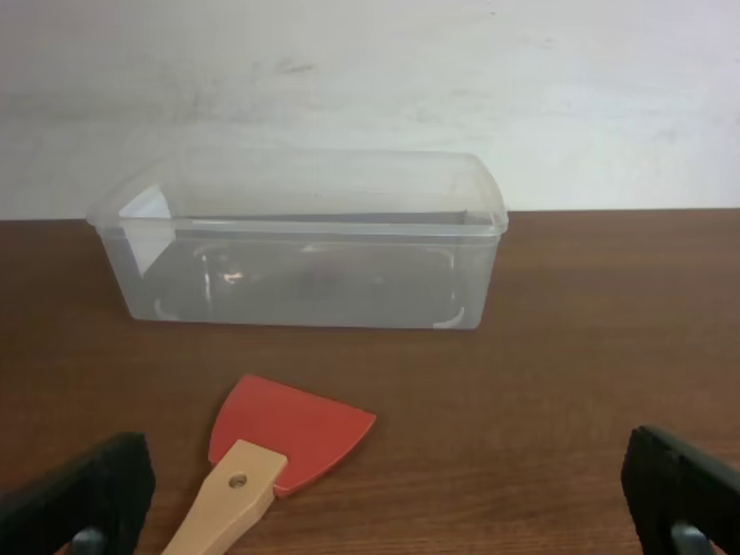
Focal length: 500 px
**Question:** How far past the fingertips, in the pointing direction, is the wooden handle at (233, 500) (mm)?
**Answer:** Close to 110 mm.

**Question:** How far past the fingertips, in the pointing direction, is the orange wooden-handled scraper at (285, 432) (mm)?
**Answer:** Close to 158 mm.

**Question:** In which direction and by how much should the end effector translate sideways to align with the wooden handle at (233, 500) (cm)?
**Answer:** It comes to 8.1 cm to the left.

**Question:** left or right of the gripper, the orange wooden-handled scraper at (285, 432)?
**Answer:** Left, no doubt.

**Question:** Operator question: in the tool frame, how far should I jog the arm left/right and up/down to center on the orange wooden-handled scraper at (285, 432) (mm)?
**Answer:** Move 63 mm to the left and 143 mm down.

